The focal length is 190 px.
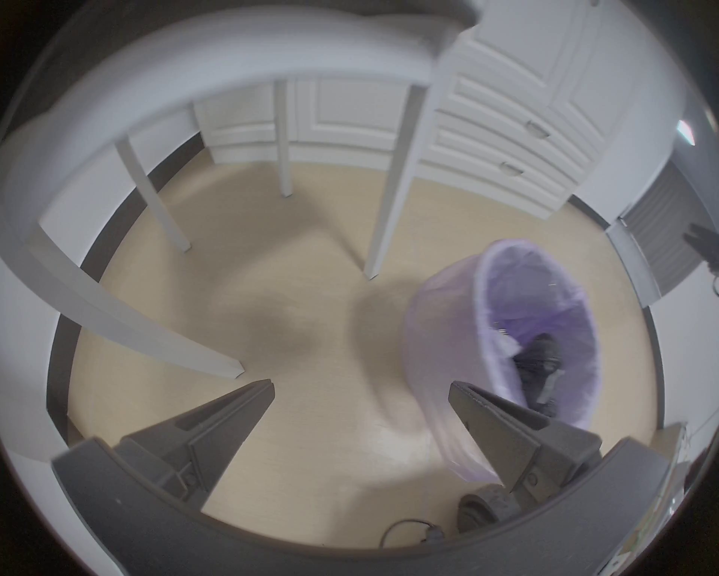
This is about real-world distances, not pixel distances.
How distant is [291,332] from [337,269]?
0.557 feet

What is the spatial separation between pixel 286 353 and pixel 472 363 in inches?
11.95

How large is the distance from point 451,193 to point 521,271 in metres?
0.586

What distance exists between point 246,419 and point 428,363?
0.175 meters

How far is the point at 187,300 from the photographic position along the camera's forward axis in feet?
1.148

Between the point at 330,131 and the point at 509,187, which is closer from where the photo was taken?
the point at 330,131

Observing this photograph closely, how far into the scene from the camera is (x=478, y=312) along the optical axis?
14.3 cm

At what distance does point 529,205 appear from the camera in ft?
2.217

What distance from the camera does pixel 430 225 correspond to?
1.792ft

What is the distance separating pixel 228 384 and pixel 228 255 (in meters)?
0.296

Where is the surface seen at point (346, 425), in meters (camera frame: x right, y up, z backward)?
(-0.020, -0.231, -0.288)

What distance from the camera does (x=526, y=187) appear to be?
597 millimetres

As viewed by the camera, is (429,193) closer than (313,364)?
No

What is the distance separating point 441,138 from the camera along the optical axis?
0.521 metres

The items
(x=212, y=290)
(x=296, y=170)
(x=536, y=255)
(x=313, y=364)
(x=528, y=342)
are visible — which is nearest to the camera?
(x=536, y=255)

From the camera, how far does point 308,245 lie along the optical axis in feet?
1.495

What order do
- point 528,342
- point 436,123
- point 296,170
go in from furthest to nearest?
1. point 296,170
2. point 436,123
3. point 528,342

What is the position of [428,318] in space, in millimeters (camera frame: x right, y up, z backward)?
(75, -31, -200)

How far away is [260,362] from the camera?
31.9cm

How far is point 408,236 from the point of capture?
1.680ft

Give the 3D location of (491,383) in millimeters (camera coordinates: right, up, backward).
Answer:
(100, -70, -119)

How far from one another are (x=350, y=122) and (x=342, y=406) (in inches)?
30.12

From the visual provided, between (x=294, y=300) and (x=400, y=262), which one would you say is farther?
(x=400, y=262)
